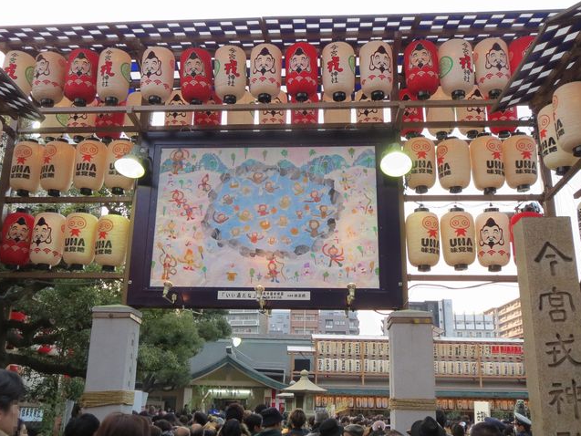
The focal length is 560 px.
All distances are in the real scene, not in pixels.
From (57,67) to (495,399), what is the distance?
85.3 ft

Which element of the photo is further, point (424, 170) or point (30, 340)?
point (30, 340)

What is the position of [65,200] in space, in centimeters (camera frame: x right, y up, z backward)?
(-402, 32, -983)

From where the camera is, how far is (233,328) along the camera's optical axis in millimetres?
66774

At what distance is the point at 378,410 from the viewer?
92.2 feet

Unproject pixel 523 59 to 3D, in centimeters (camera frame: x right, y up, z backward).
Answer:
(316, 214, -763)

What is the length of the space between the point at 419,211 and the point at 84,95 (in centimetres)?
629

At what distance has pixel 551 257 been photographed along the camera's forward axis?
4.64 meters

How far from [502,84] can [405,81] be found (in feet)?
5.39

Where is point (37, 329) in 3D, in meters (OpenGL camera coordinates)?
(-6.64, -2.94, -14.43)

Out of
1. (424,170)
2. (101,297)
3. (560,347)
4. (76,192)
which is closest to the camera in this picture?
(560,347)

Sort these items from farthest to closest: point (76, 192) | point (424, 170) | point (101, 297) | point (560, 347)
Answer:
point (76, 192) → point (101, 297) → point (424, 170) → point (560, 347)

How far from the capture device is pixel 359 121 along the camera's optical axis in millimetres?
10318

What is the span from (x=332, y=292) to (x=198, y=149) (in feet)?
11.8

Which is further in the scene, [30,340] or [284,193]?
[30,340]

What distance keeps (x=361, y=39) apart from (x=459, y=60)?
181 centimetres

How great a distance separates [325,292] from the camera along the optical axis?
916 cm

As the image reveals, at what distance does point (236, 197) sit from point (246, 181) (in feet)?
1.11

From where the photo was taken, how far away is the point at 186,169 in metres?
10.1

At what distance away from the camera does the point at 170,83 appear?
9.87 meters

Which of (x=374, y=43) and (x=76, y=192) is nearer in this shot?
(x=374, y=43)

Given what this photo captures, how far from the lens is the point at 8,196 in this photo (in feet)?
32.7

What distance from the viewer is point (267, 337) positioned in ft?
117
